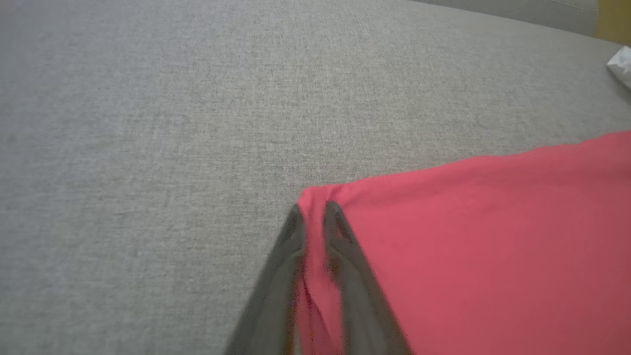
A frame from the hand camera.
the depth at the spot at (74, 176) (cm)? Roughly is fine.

10 cm

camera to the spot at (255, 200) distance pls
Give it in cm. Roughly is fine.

10 cm

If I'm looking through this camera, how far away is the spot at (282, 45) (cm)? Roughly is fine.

15 cm

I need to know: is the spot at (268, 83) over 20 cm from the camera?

Nope

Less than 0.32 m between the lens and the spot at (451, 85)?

Yep

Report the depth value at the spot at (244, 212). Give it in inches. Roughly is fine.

4 in

